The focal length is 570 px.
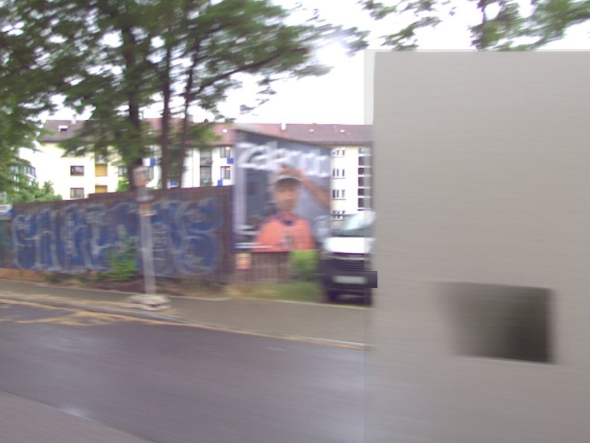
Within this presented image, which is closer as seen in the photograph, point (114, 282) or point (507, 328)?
point (507, 328)

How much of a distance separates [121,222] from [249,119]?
4.12 metres

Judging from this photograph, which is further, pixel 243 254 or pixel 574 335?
pixel 243 254

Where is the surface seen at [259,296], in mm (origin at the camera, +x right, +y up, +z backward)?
(-771, -1544, -12302)

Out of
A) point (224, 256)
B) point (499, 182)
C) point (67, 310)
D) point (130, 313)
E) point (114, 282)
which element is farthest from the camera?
point (499, 182)

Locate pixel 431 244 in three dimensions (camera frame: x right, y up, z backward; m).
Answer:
(2.58, -0.43, -11.75)

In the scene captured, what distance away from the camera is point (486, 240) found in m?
16.0

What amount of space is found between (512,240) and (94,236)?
423 inches

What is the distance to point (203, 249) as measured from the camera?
41.5ft

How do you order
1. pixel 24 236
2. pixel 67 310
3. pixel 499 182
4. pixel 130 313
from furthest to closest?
pixel 499 182 > pixel 24 236 > pixel 67 310 > pixel 130 313

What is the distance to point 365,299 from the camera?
11089 mm

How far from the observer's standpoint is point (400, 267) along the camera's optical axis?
36.0 ft

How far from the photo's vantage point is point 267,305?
11.5 meters

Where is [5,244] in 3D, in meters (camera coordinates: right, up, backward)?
(-9.29, -0.72, -17.23)

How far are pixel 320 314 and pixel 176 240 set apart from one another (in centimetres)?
427

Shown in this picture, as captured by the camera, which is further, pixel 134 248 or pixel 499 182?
pixel 499 182

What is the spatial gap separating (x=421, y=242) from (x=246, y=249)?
141 inches

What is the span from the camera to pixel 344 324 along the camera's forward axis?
9.62 metres

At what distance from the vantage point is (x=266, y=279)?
1303cm

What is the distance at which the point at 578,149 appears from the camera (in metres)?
86.8

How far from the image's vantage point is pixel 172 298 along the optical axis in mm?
12661

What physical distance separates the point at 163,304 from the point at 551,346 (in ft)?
20.7

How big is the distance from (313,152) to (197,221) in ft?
11.6
